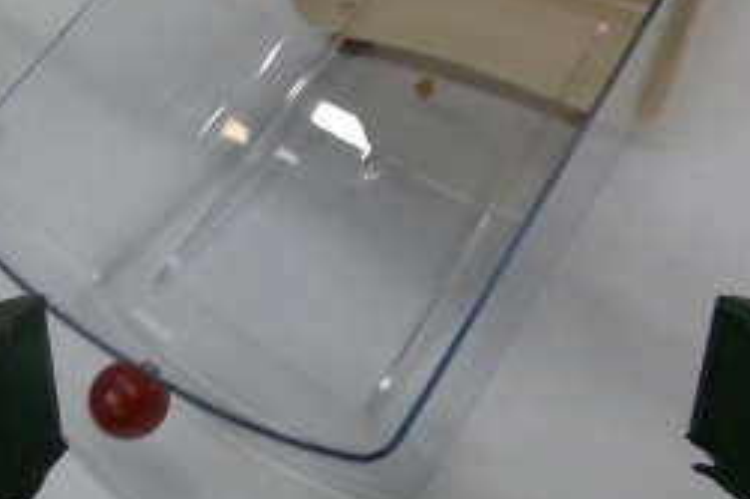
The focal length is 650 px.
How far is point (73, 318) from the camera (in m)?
0.193
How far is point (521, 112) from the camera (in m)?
0.212
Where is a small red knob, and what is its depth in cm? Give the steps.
Location: (124, 404)
Edges: (94, 383), (160, 425)
Apparent size = sqrt((160 - 94)^2 + (425 - 383)^2) = 78 px
Actual size: about 1.7 cm
Depth = focal length * actual size / apparent size = 650 * 1.7 / 78 = 14.2 cm
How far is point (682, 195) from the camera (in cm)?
18.5
